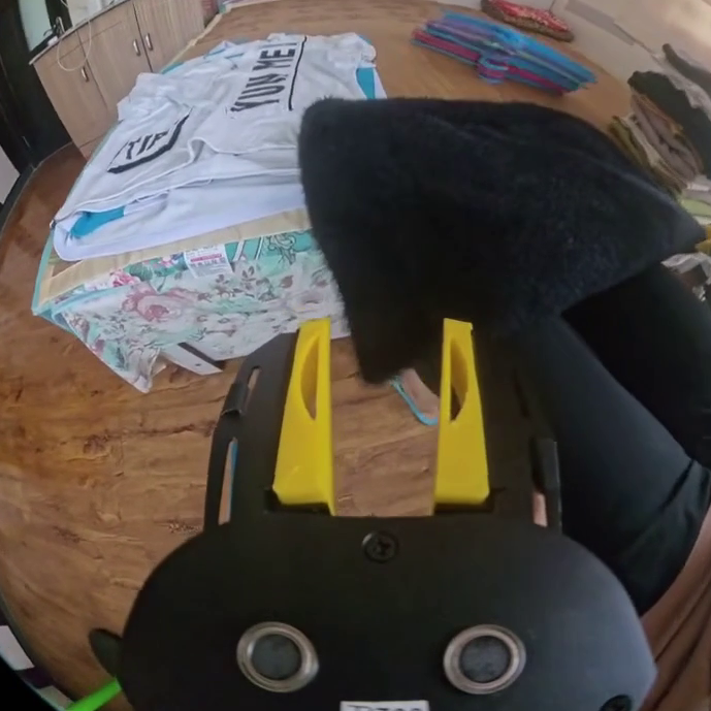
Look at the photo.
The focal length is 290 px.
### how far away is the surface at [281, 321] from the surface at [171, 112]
46.1 cm

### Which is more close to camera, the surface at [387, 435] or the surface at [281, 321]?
the surface at [281, 321]

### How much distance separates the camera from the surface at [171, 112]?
36.5 cm

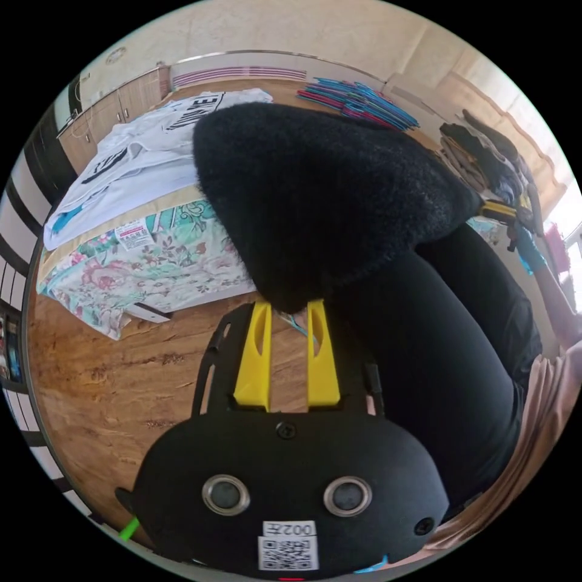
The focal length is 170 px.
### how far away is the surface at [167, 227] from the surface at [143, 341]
66.5 cm

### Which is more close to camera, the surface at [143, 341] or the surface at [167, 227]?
the surface at [167, 227]

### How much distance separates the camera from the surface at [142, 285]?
24.6 cm

